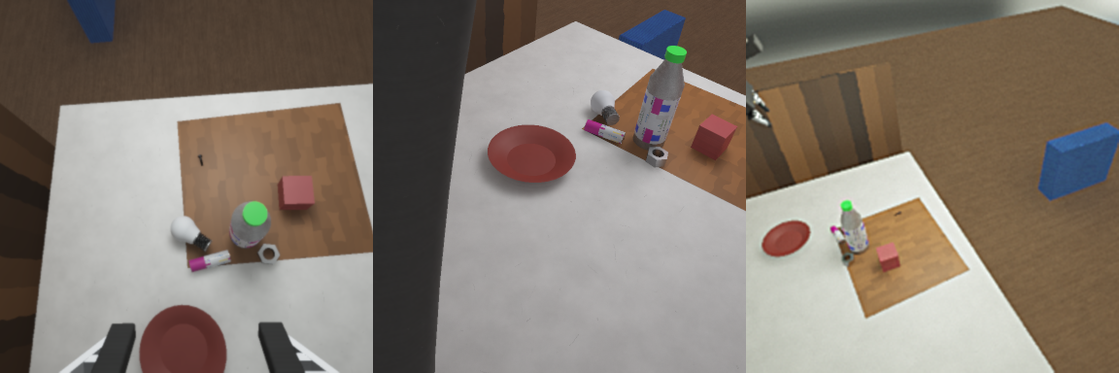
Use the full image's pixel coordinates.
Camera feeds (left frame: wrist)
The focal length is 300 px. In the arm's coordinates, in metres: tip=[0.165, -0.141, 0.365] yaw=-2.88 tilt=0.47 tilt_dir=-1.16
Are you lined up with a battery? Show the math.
Battery: at (210, 260)
Going straight down, the gripper lands at: (214, 289)
Offset right in the image ≈ -0.006 m
Offset up in the image ≈ 0.048 m
Image right, in the arm's axes = (cos(yaw), sin(yaw)) = (cos(-2.88), sin(-2.88)) = (-0.966, -0.259)
Image up, in the arm's axes = (-sin(yaw), cos(yaw)) = (0.259, -0.966)
Move = offset right * image right + offset up * image up = -0.006 * (-0.966, -0.259) + 0.048 * (0.259, -0.966) = (0.018, -0.045) m
New position = tip + move = (0.165, -0.141) + (0.018, -0.045) = (0.183, -0.186) m
Length of the move = sqrt(0.018^2 + (-0.045)^2) = 0.048 m
Lined up (within 0.02 m)? 0.048 >= 0.02, so no
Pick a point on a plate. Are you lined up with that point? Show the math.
Plate: at (183, 343)
Going straight down, the gripper lands at: (214, 289)
Offset right in the image ≈ -0.055 m
Offset up in the image ≈ -0.083 m
Image right, in the arm's axes = (cos(yaw), sin(yaw)) = (cos(-2.88), sin(-2.88)) = (-0.966, -0.259)
Image up, in the arm's axes = (-sin(yaw), cos(yaw)) = (0.259, -0.966)
Move = offset right * image right + offset up * image up = -0.055 * (-0.966, -0.259) + (-0.083) * (0.259, -0.966) = (0.032, 0.094) m
New position = tip + move = (0.165, -0.141) + (0.032, 0.094) = (0.197, -0.047) m
Length of the move = sqrt(0.032^2 + 0.094^2) = 0.099 m
Lined up (within 0.02 m)? 0.099 >= 0.02, so no
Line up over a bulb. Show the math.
Bulb: at (188, 232)
Going straight down, the gripper lands at: (214, 289)
Offset right in the image ≈ -0.041 m
Offset up in the image ≈ 0.095 m
Image right, in the arm's axes = (cos(yaw), sin(yaw)) = (cos(-2.88), sin(-2.88)) = (-0.966, -0.259)
Image up, in the arm's axes = (-sin(yaw), cos(yaw)) = (0.259, -0.966)
Move = offset right * image right + offset up * image up = -0.041 * (-0.966, -0.259) + 0.095 * (0.259, -0.966) = (0.064, -0.081) m
New position = tip + move = (0.165, -0.141) + (0.064, -0.081) = (0.229, -0.222) m
Length of the move = sqrt(0.064^2 + (-0.081)^2) = 0.103 m
Lined up before moving (within 0.02 m)? 0.103 >= 0.02, so no
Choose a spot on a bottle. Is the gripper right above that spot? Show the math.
Bottle: at (246, 230)
Going straight down, the gripper lands at: (214, 289)
Offset right in the image ≈ 0.047 m
Offset up in the image ≈ 0.080 m
Image right, in the arm's axes = (cos(yaw), sin(yaw)) = (cos(-2.88), sin(-2.88)) = (-0.966, -0.259)
Image up, in the arm's axes = (-sin(yaw), cos(yaw)) = (0.259, -0.966)
Move = offset right * image right + offset up * image up = 0.047 * (-0.966, -0.259) + 0.080 * (0.259, -0.966) = (-0.025, -0.089) m
New position = tip + move = (0.165, -0.141) + (-0.025, -0.089) = (0.140, -0.230) m
Length of the move = sqrt((-0.025)^2 + (-0.089)^2) = 0.092 m
Lined up (within 0.02 m)? 0.092 >= 0.02, so no
